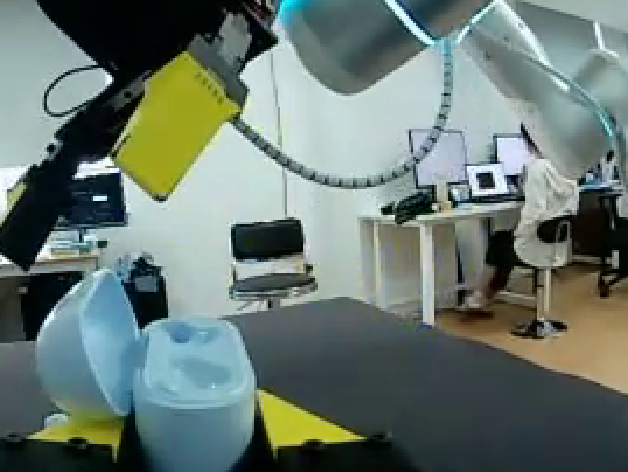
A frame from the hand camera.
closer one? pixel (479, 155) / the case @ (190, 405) case @ (190, 405)
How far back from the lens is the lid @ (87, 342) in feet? 0.3
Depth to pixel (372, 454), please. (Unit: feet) 0.3
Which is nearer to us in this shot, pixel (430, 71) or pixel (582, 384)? pixel (582, 384)
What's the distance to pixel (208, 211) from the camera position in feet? 8.8
